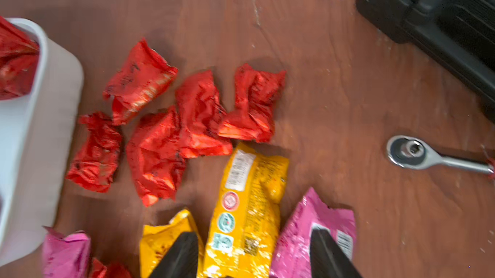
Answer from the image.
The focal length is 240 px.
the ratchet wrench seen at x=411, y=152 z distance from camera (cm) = 22.0
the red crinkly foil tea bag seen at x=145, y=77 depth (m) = 0.259
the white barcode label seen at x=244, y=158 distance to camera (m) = 0.234
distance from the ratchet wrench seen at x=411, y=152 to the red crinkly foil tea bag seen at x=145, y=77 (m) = 0.270
